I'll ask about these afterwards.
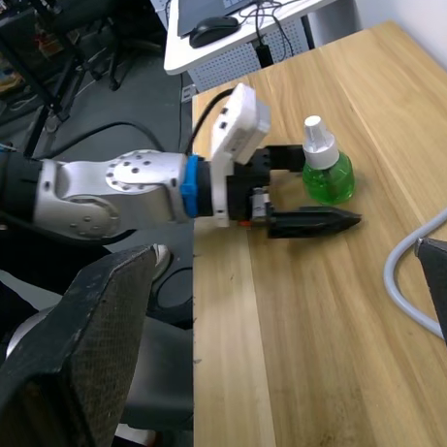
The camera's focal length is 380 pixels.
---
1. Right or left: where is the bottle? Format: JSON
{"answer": "right"}
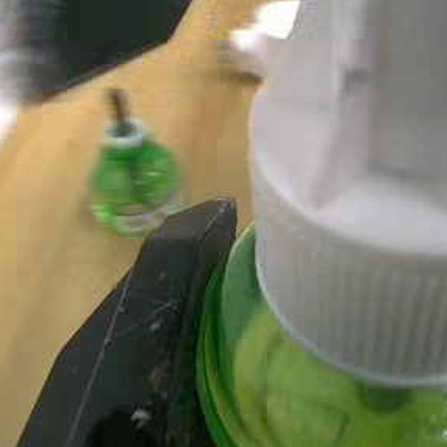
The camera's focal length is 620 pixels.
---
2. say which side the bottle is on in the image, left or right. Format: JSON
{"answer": "left"}
